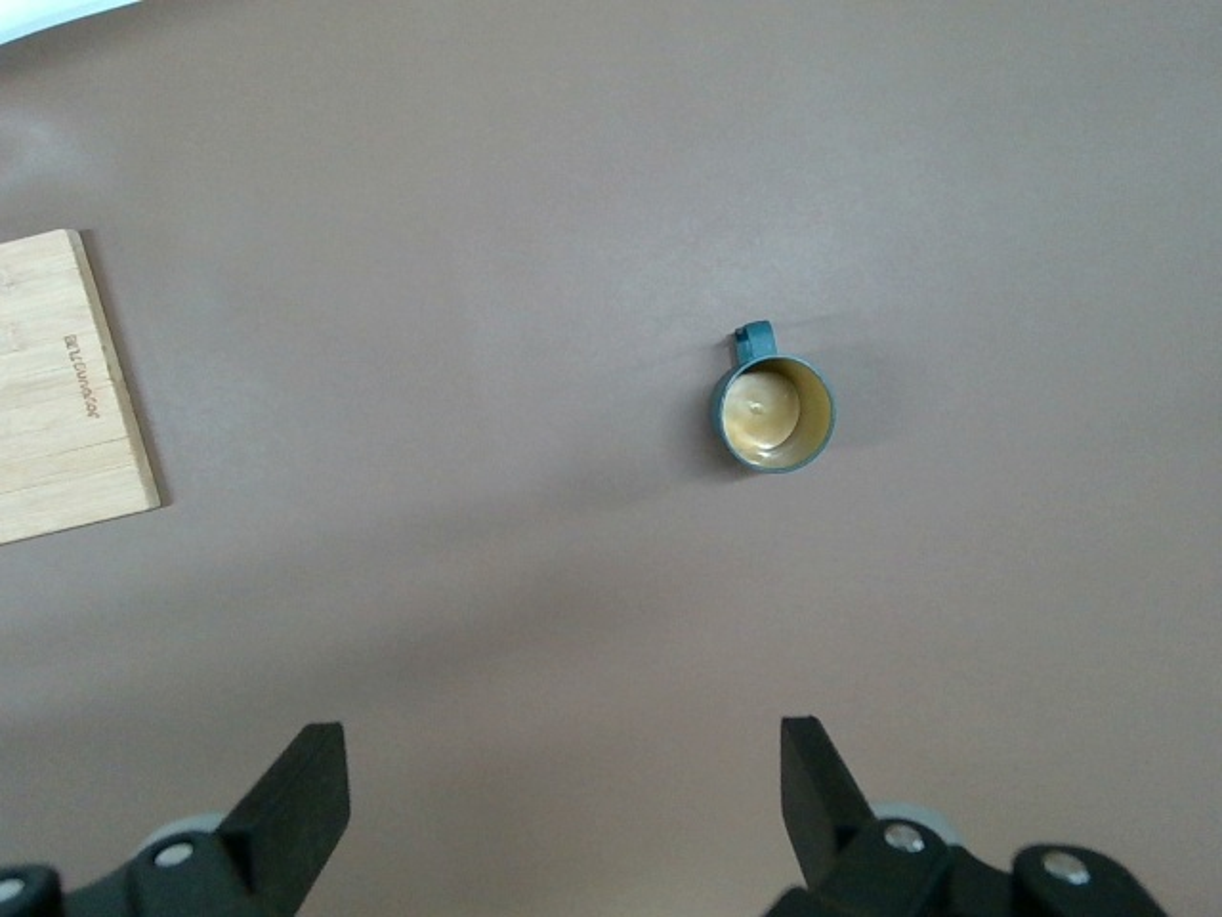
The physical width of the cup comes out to 94 mm.
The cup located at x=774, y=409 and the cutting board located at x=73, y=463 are 586 mm apart.
